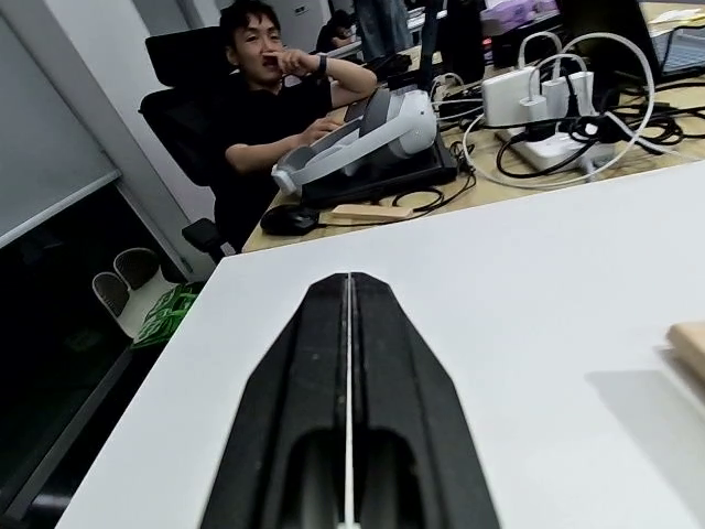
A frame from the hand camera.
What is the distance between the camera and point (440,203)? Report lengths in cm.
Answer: 46.6
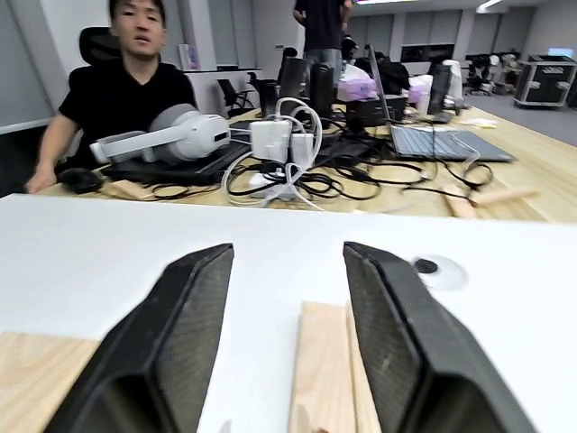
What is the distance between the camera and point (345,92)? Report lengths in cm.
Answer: 103.1
